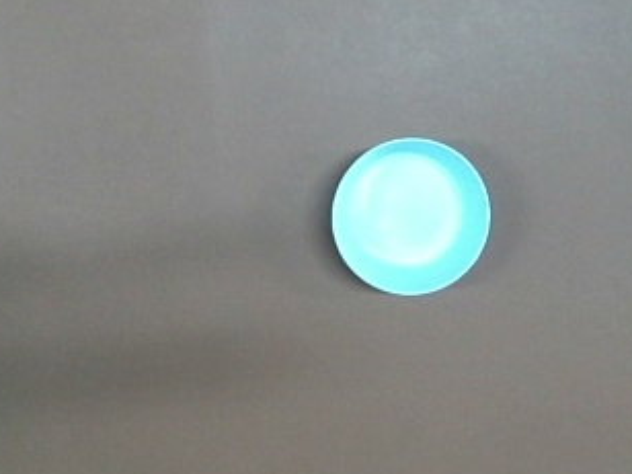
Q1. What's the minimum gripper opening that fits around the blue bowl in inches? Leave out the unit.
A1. 4.8

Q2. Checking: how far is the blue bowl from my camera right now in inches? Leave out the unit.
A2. 25.1

